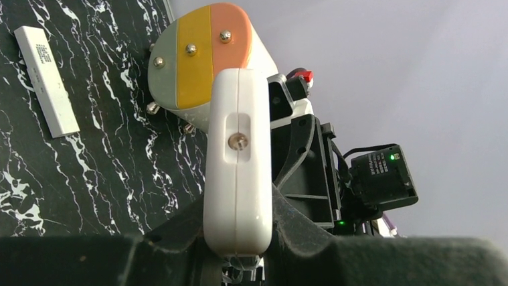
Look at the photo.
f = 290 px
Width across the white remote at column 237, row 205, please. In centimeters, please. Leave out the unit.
1.8
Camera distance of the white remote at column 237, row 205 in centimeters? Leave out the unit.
7.3
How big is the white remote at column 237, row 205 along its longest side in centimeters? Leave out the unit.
5.5
